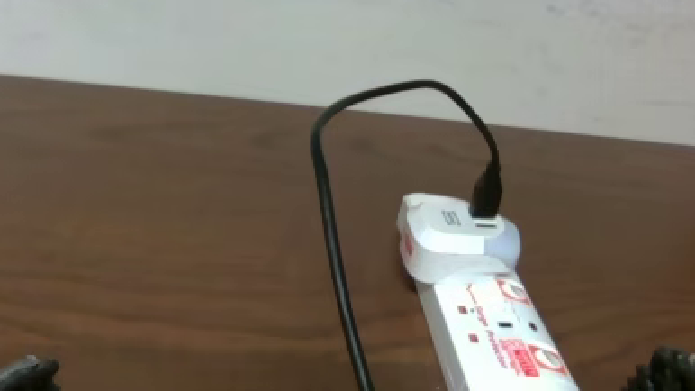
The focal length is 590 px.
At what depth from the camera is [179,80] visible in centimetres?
58.6

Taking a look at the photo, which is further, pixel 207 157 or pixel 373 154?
pixel 373 154

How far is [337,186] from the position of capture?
476 millimetres

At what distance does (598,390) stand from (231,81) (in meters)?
0.435

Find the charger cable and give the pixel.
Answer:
[342,290]

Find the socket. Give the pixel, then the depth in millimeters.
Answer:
[499,355], 302 millimeters

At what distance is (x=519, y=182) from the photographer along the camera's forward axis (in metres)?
0.532

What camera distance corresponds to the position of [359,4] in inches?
22.48

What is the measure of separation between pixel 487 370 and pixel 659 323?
0.165 m

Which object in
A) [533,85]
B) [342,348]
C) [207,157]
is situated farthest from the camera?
[533,85]

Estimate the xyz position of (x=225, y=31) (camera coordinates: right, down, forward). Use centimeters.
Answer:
(-11.9, -16.0, 56.7)

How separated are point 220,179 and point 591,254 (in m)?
0.292

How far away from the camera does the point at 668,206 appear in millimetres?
534

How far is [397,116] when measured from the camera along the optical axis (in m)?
0.615

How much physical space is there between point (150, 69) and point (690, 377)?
572mm

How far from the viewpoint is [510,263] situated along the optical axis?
0.354m

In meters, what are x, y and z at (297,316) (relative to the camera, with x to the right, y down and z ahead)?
(-0.029, 0.071, 0.342)

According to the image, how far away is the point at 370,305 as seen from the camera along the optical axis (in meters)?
0.358

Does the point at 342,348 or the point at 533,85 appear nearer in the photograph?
the point at 342,348
